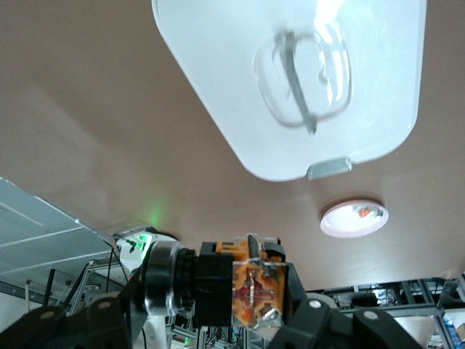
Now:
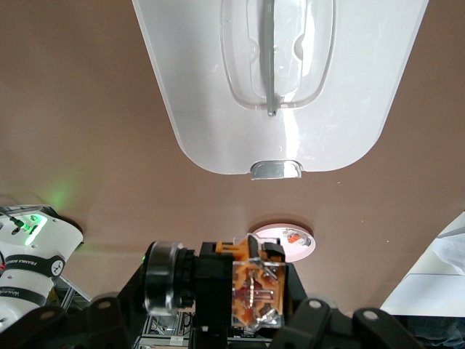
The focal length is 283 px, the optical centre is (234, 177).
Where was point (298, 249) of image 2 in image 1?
[371, 221]
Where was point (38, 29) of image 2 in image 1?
[120, 102]
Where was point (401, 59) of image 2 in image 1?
[415, 59]
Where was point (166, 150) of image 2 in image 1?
[231, 163]
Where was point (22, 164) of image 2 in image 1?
[126, 199]
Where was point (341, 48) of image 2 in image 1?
[358, 67]
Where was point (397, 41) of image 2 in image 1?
[407, 48]
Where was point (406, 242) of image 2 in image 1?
out of view
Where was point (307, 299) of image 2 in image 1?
on the gripper
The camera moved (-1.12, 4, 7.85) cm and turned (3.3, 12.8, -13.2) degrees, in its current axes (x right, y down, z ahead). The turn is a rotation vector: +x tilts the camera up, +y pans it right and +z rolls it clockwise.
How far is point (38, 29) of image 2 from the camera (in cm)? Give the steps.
In image 1: (120, 102)
Lens distortion: small
With the camera's turn undone = (120, 102) rotated by (-3.3, -12.8, 13.2) degrees = (63, 77)
Shift in y = 77 - 29 = 48 px
Pixels from centre = 77 - 177 = -100 px
Depth = (focal length × move down - pixels from centre × move ahead) / shift = (283 × 4 - (-100) × 7.85) / 48 = (1132 - (-785)) / 48 = 1917 / 48 = 39.9 cm
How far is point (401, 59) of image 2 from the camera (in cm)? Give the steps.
In image 1: (415, 59)
Lens distortion: small
With the camera's turn undone = (415, 59) rotated by (-3.3, -12.8, 13.2) degrees = (351, 121)
Shift in y = 121 - 59 = 62 px
Pixels from centre = 121 - 177 = -56 px
Depth = (focal length × move down - pixels from centre × move ahead) / shift = (283 × 4 - (-56) × 7.85) / 62 = (1132 - (-439.6)) / 62 = 1571.6 / 62 = 25.3 cm
